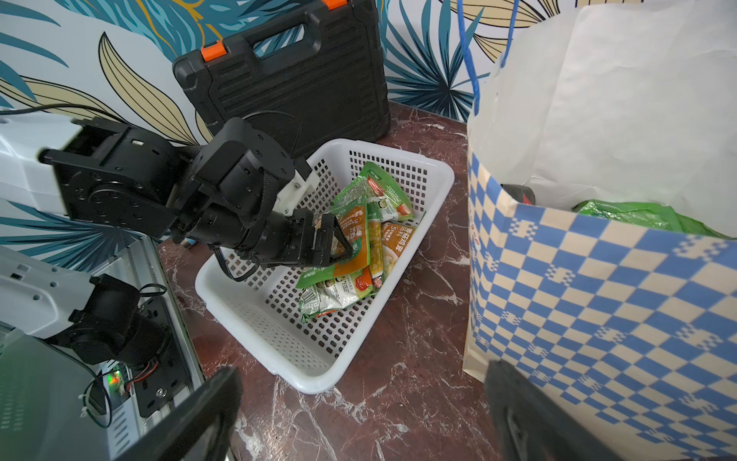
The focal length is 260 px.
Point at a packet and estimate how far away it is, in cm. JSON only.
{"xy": [331, 295], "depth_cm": 40.1}
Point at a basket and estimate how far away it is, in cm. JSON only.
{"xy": [265, 298], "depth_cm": 45.0}
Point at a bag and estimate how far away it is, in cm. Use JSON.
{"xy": [605, 303], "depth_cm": 13.8}
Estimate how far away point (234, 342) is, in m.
0.42
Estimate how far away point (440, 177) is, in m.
0.41
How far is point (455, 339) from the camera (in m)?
0.35
